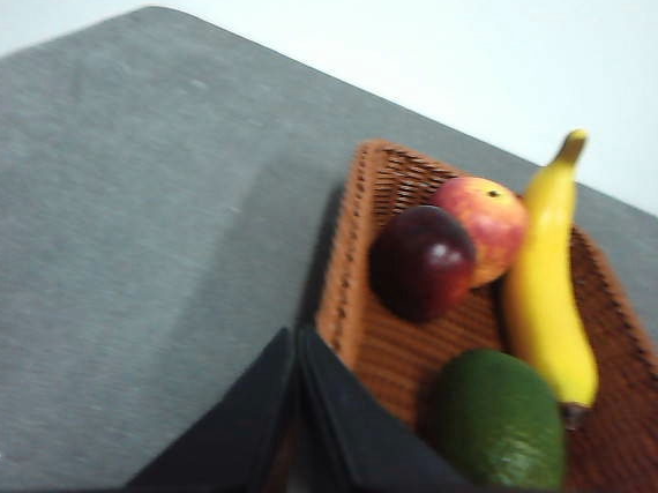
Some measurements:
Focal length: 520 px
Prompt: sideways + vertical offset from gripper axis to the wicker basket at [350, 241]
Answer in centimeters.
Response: right 2.6 centimeters / down 3.6 centimeters

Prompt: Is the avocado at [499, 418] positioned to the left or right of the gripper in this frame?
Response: right

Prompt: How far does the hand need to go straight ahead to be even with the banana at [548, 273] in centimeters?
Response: 20.5 centimeters

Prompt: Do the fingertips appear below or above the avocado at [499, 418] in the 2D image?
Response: above

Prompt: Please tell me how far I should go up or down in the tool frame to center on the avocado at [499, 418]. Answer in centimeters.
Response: down 8.2 centimeters

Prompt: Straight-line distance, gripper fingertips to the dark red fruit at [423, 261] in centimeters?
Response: 18.6 centimeters

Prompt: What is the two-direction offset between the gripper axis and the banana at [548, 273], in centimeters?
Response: right 16.3 centimeters / down 8.4 centimeters

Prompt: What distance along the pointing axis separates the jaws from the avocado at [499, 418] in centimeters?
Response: 6.8 centimeters

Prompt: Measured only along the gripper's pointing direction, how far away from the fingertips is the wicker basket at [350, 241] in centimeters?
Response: 14.4 centimeters

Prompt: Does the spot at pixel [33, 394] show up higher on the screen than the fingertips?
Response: no

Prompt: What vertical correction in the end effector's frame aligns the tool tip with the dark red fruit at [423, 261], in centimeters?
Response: down 5.6 centimeters

